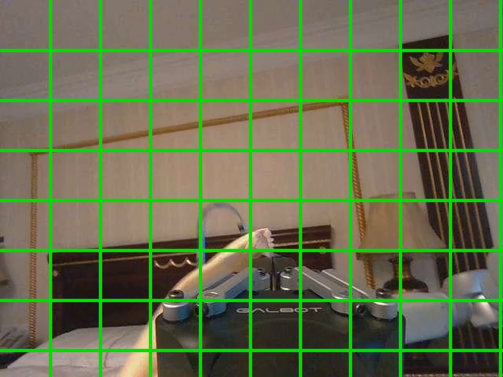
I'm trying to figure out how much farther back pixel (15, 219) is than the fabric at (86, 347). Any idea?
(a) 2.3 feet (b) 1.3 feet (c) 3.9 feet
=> a
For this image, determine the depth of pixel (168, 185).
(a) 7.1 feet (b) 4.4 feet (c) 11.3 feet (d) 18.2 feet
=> a
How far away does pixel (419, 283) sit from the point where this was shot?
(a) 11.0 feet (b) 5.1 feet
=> b
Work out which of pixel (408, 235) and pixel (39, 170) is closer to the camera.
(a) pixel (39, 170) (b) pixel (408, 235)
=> b
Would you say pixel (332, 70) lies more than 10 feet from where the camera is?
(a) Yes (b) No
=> b
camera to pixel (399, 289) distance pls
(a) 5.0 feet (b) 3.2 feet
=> a
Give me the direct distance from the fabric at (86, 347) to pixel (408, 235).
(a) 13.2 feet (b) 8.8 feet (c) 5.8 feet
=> c
